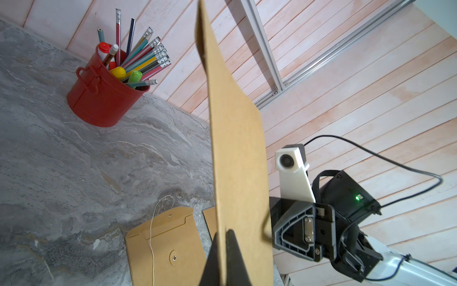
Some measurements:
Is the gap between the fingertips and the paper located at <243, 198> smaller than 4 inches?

Yes

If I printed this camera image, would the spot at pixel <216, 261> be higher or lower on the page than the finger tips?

Lower

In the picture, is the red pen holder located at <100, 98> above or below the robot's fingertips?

Above

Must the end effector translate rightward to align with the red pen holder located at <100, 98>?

No

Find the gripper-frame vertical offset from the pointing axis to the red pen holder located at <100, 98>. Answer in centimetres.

up 3.2

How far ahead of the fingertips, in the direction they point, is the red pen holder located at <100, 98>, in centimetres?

22.0

